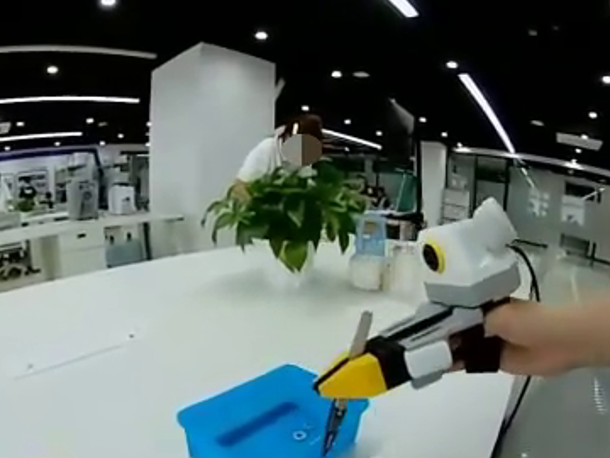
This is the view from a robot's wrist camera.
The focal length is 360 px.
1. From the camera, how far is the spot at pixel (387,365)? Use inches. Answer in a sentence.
From the lens, the spot at pixel (387,365) is about 9.1 inches away.
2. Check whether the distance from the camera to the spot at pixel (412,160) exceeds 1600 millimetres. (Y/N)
Y
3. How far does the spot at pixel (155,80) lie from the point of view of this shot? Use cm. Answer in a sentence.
The spot at pixel (155,80) appears at a camera distance of 353.4 centimetres.
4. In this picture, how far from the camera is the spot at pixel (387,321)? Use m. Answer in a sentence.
The z-distance from the camera to the spot at pixel (387,321) is 0.724 metres.
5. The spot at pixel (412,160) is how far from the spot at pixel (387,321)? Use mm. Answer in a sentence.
The distance from the spot at pixel (387,321) to the spot at pixel (412,160) is 1731 millimetres.
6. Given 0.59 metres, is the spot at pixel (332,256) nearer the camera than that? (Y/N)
N
